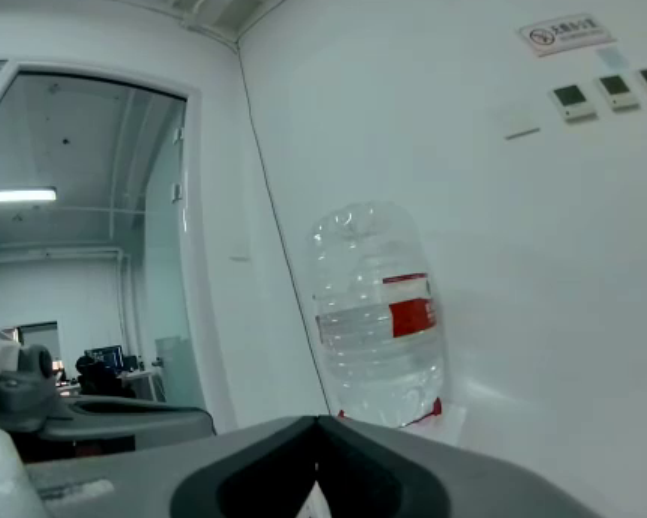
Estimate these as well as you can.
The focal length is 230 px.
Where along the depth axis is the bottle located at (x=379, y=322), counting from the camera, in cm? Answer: It's 36.5 cm away.
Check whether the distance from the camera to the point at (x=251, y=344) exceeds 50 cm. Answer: Yep.
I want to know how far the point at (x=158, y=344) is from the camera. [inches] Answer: Roughly 47.4 in from the viewpoint.
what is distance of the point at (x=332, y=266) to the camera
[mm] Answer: 437 mm, roughly.
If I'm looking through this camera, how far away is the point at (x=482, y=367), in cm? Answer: 43.3 cm or so.
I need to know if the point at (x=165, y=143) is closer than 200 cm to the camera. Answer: Yep.
